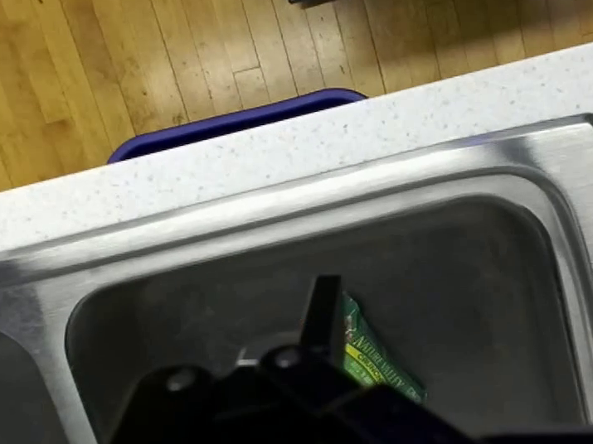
farther from camera (the surface at (89, 426) vs the surface at (213, 299)):
The surface at (213, 299)
depth of the packet located at (373, 354):
0.537 m
closest between the surface at (544, 405) and the surface at (350, 1):
The surface at (544, 405)
the surface at (7, 42) distance from lens:
1.335 m
the surface at (463, 116) vs the surface at (238, 277) farther:
The surface at (238, 277)
range the packet located at (373, 354) to the surface at (238, 277):
0.141 m
